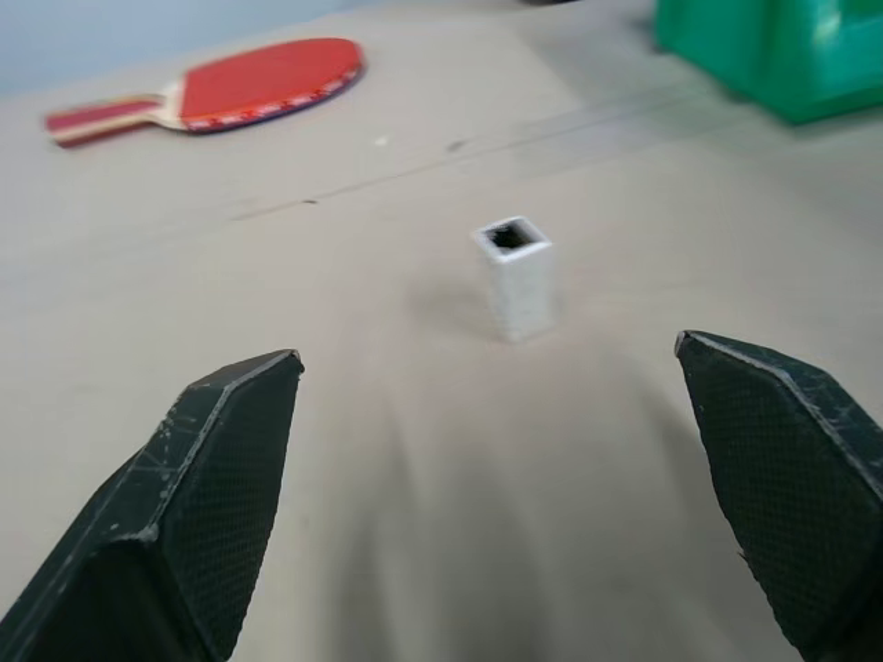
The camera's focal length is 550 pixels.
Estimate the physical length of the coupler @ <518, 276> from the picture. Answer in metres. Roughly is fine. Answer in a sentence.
The length of the coupler @ <518, 276> is about 0.04m.
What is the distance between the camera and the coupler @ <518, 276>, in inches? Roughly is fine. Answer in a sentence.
The camera is separated from the coupler @ <518, 276> by 6in.
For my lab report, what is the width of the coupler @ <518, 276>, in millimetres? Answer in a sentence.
Side to side, the width of the coupler @ <518, 276> is about 18mm.
